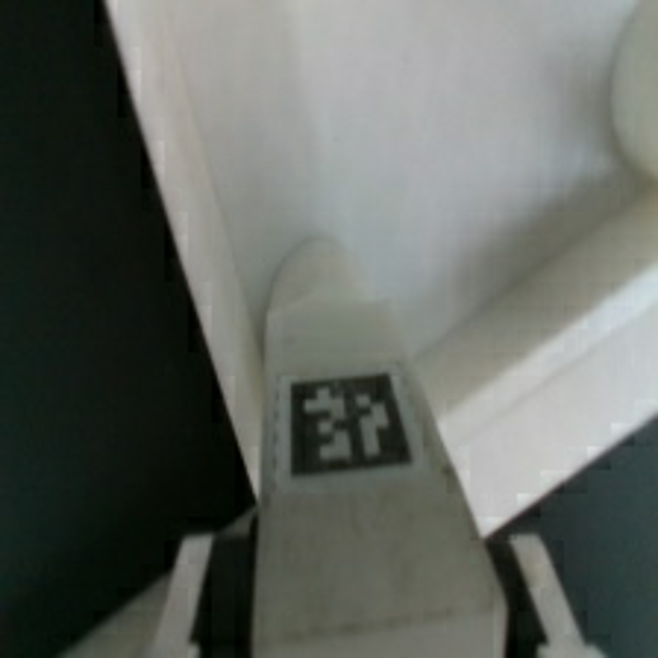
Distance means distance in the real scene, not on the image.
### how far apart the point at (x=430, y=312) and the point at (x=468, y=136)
3.3 centimeters

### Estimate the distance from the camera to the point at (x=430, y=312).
15.1 centimeters

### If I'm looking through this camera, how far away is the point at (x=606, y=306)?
12.8 centimeters

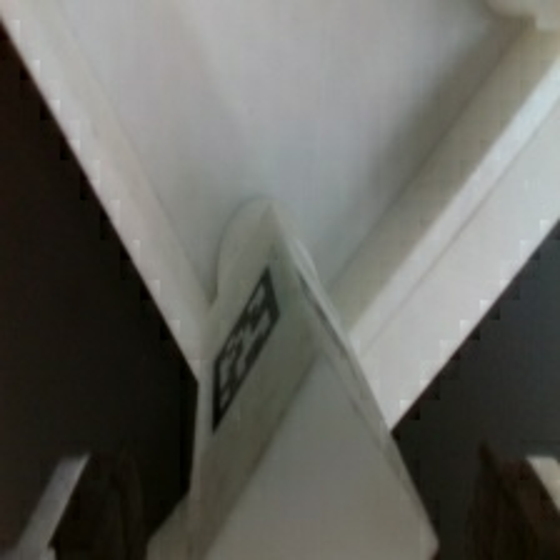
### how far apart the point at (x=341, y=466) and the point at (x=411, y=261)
7.7 centimeters

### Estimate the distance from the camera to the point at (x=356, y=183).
14.8 centimeters

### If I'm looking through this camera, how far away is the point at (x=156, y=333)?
14.8 centimeters

